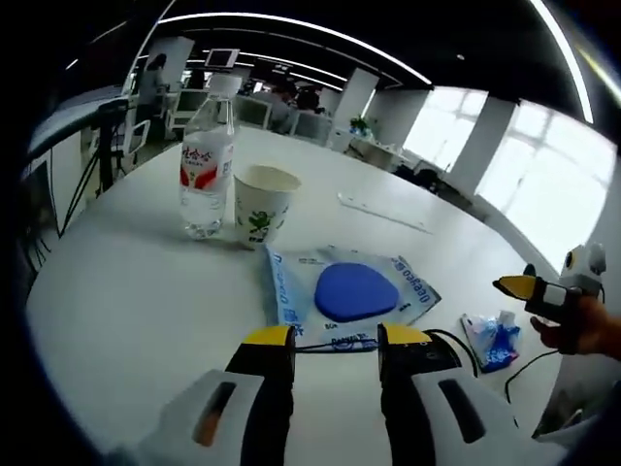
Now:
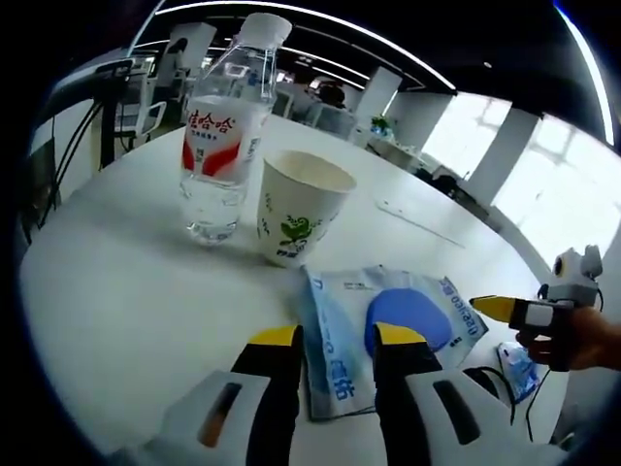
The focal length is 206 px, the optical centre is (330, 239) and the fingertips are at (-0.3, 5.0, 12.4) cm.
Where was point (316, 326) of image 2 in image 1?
[272, 284]
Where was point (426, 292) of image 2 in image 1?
[375, 267]
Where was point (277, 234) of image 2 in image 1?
[247, 225]
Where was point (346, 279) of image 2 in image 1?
[301, 255]
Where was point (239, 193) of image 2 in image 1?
[219, 199]
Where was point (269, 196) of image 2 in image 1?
[239, 199]
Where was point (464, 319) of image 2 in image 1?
[415, 289]
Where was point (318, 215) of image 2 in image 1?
[273, 208]
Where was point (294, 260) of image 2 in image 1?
[261, 244]
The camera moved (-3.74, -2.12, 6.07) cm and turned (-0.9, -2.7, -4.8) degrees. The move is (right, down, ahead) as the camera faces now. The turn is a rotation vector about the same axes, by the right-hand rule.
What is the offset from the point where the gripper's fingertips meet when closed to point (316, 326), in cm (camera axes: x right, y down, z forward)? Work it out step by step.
Match in image 1: (272, 284)
Lens distortion: small
Corrected for the turn = (272, 284) rotated by (0.9, 2.7, 4.8) degrees = (279, 276)
Disparity in y = 276 - 326 = -50 px
Pixels from centre = 276 - 239 = 37 px
Depth = (focal length * move down - pixels from centre * move ahead) / disparity = (206 * (-2.12) - 37 * 6.07) / (-50) = (-436.72 - 224.59) / (-50) = -661.31 / (-50) = 13.2 cm
Right of the camera ~ -1.0 cm
Down from the camera ~ 5.9 cm
From the fingertips = (right, down, depth) - fingertips = (-1.0, 5.9, 13.2) - (-0.3, 5.0, 12.4) = (-0.7, 0.9, 0.8) cm
Is that point where the fingertips would close? maybe
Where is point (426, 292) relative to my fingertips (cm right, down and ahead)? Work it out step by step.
Match in image 1: (375, 267)
Lens distortion: too large to triangulate
Estimated depth ~ 21.0 cm
Right of the camera ~ 10.9 cm
Down from the camera ~ 6.0 cm
From the fingertips = (right, down, depth) - fingertips = (10.9, 6.0, 21.0) - (-0.3, 5.0, 12.4) = (11.2, 1.0, 8.6) cm
Is that point where the fingertips would close? no
